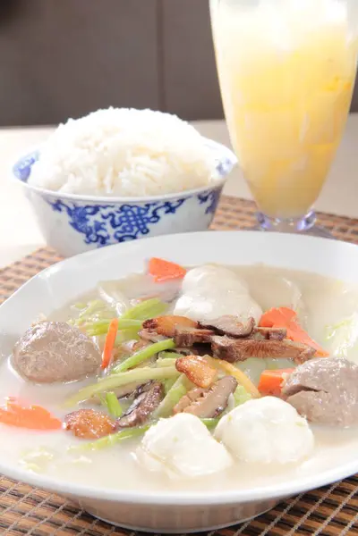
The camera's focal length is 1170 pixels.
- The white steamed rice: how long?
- About 0.095m
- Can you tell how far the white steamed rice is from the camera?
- About 0.642m
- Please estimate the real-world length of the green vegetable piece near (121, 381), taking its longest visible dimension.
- About 0.046m
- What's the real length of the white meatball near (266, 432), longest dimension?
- About 0.035m
